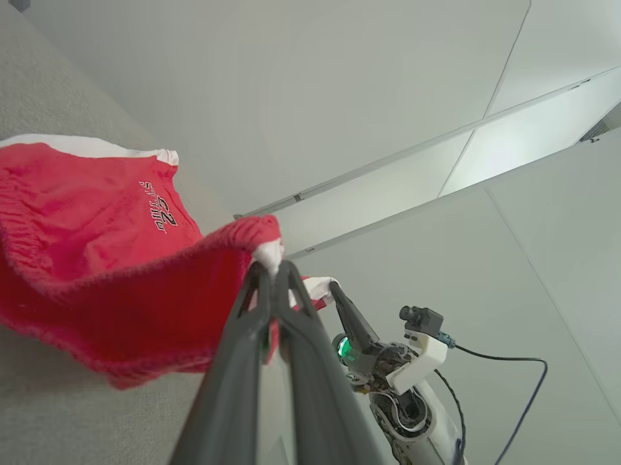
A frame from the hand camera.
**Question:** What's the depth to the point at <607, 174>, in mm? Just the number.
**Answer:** 1154

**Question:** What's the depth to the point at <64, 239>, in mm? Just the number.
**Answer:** 188

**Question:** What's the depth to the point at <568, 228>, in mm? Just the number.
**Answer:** 1132

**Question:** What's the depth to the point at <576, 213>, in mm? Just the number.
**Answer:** 1139

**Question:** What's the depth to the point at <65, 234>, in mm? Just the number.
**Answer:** 188

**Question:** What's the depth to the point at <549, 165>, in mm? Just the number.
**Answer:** 1183

